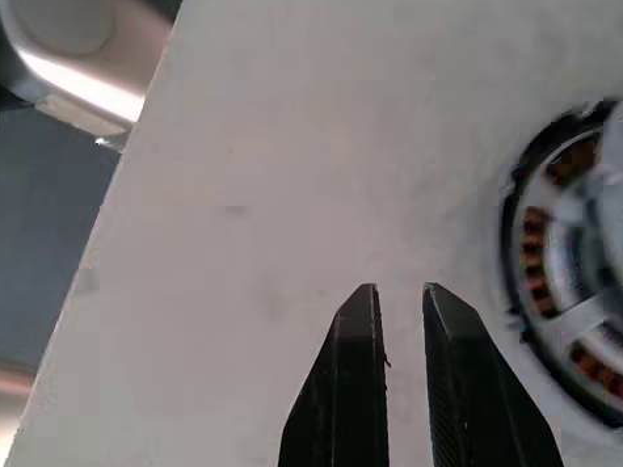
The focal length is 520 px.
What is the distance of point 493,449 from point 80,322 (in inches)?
4.49

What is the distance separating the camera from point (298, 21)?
169mm

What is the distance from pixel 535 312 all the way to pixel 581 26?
108mm

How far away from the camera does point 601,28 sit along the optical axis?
0.174m

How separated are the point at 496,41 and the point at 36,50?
9.20 inches

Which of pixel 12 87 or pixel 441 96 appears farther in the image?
pixel 12 87

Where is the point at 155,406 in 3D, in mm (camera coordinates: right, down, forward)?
(-39, 44, 135)

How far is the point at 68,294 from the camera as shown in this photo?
0.143 meters

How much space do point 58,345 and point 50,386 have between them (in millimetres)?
10

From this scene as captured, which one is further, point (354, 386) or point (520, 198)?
point (520, 198)

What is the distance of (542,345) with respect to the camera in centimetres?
13.3

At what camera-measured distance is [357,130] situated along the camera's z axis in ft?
0.522

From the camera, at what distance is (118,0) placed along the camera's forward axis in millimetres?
311

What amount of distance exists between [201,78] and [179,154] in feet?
0.086

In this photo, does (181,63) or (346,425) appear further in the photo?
(181,63)

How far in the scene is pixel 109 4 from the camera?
306 mm

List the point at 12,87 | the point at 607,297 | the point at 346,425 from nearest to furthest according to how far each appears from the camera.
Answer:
the point at 346,425 → the point at 607,297 → the point at 12,87

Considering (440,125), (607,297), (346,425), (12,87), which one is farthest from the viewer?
(12,87)

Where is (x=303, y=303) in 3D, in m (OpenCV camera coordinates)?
(-0.002, 0.019, 0.143)

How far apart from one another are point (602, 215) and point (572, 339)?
32mm

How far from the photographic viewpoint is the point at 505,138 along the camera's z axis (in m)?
0.160

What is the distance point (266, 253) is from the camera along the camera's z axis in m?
0.147

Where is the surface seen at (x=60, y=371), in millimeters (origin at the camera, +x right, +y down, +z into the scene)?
(-64, 35, 137)
